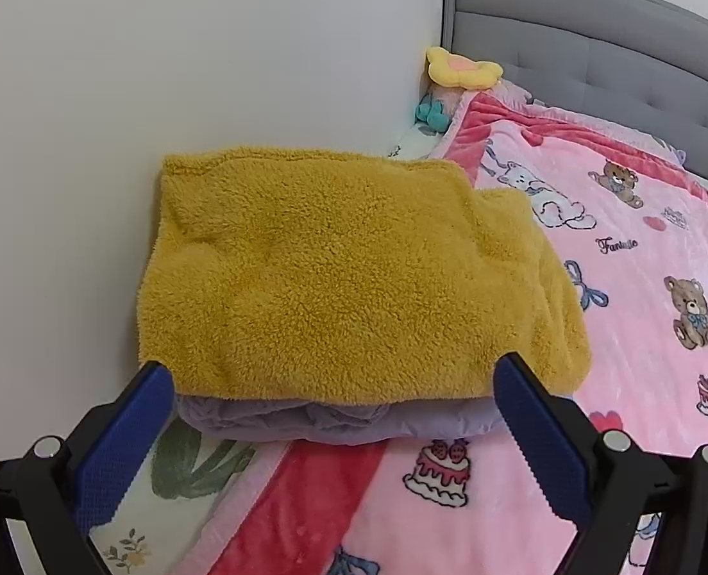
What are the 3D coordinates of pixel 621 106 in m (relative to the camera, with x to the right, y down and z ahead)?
(1.065, -0.677, 1.171)

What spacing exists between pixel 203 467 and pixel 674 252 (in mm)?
1147

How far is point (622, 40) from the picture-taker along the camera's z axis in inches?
40.97

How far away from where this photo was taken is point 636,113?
1.153 m

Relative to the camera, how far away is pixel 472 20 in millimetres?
1259

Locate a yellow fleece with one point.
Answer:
[341,266]

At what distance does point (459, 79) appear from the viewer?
1.222 metres

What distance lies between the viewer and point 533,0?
1.119 meters

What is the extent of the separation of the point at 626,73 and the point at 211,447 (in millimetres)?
1761

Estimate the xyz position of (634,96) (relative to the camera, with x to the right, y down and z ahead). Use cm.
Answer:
(112.2, -71.5, 112.9)

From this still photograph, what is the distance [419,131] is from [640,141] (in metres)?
0.865

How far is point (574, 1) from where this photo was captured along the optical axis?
3.439 feet

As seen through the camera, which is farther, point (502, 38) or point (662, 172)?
point (502, 38)

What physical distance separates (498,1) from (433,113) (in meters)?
0.617

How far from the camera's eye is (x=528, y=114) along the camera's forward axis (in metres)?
1.190

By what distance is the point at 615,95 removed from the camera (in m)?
1.163
